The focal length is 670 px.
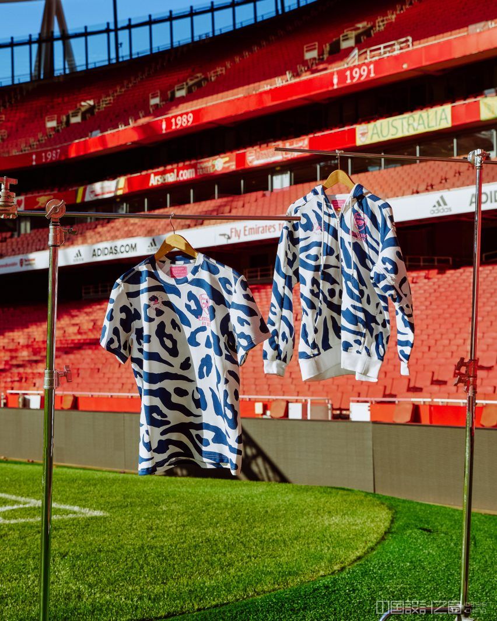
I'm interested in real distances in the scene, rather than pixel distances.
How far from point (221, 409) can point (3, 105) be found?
29776mm

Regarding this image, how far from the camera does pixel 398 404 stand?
393 inches

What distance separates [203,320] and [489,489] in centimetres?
470

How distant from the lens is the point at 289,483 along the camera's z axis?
9.20 meters

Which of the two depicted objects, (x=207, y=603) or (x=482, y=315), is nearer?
(x=207, y=603)

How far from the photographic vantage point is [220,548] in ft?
19.1

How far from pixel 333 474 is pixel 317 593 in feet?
13.7

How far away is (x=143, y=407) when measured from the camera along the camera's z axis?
12.3 feet

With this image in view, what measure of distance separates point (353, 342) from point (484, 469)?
419cm

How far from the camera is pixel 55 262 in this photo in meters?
3.16

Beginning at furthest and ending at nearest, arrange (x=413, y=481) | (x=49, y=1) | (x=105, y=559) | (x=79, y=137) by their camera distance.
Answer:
(x=49, y=1), (x=79, y=137), (x=413, y=481), (x=105, y=559)

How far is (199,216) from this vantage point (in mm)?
3453

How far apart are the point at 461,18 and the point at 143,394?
18.9m

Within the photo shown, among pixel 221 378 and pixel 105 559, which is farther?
pixel 105 559

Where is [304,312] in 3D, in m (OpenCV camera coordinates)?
(0.33, 0.01, 3.92)

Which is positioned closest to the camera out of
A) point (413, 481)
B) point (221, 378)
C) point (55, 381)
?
point (55, 381)

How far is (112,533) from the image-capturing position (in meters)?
6.37

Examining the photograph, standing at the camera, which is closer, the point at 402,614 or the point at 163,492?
the point at 402,614

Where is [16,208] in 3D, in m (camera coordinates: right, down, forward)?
(-1.12, -0.49, 3.19)

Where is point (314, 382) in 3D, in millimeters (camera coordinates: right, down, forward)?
(1375, 1515, 13930)

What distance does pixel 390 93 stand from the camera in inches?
747

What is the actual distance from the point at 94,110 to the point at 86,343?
1190cm

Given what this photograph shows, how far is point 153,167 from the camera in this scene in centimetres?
2430
